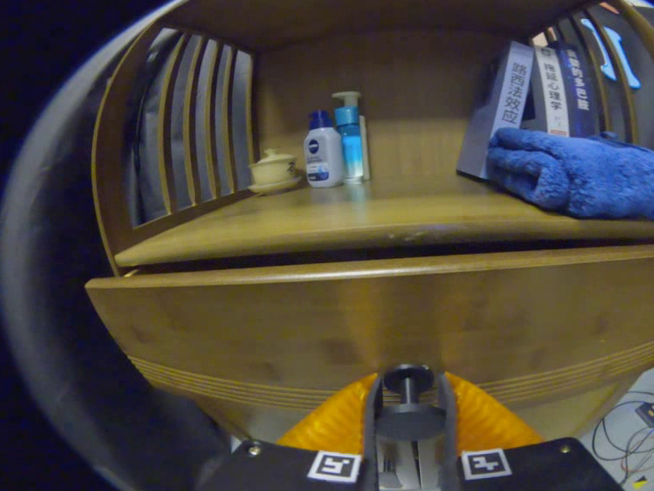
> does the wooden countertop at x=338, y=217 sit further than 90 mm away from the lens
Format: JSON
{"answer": true}
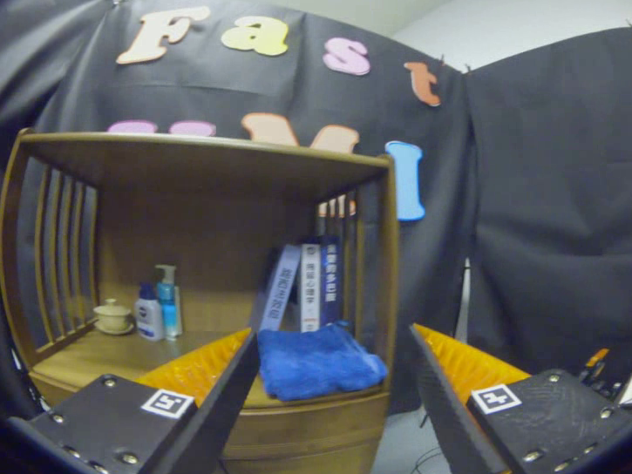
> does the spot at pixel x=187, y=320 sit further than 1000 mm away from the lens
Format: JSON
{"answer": false}
